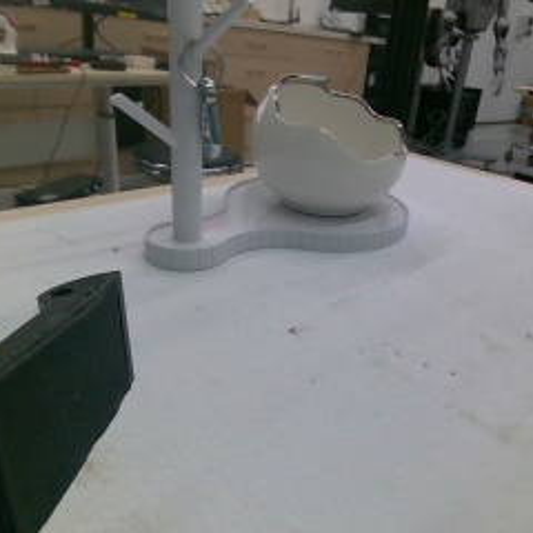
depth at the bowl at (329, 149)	14.2 in
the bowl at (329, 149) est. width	4.8 in
